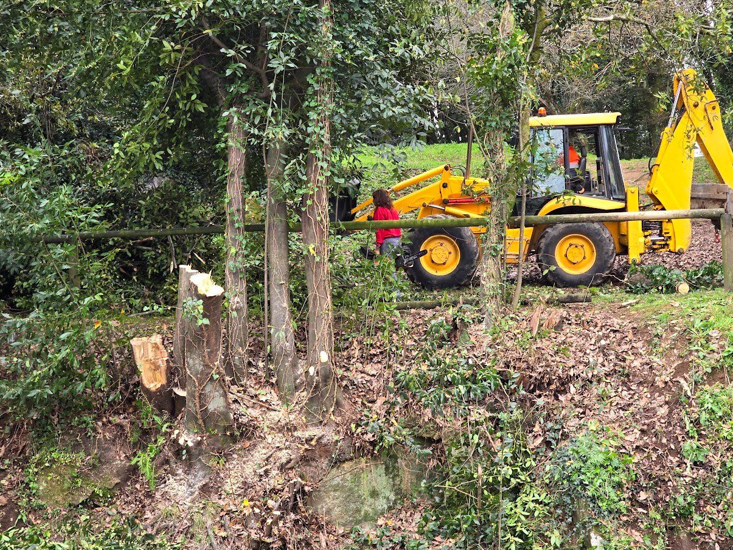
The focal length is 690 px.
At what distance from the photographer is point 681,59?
8611 mm

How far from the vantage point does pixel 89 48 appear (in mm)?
6625

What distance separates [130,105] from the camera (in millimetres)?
7493

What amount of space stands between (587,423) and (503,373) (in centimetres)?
89

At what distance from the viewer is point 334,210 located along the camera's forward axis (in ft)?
30.1

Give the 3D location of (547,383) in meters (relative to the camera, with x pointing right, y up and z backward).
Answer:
(1.76, -1.06, -6.70)

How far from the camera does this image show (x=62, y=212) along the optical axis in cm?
645

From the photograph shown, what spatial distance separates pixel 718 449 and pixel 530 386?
1682mm

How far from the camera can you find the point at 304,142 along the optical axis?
22.6 feet

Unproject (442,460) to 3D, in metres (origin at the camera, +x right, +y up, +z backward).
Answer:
(0.73, -1.77, -6.59)

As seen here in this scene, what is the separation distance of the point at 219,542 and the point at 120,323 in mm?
2464

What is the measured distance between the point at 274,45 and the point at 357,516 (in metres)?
4.40

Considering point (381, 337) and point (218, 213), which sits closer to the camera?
point (381, 337)

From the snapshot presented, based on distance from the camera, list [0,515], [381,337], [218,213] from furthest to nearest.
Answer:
[218,213] > [381,337] > [0,515]

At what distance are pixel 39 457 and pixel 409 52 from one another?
17.4 feet

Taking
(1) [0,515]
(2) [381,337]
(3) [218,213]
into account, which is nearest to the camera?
(1) [0,515]

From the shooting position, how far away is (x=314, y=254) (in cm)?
664

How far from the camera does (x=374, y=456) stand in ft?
21.9

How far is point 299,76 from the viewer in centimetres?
669

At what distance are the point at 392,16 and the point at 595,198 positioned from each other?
14.0ft

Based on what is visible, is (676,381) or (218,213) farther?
(218,213)

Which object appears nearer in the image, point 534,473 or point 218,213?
point 534,473

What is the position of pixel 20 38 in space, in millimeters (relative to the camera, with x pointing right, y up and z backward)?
(-3602, 2470, -7194)
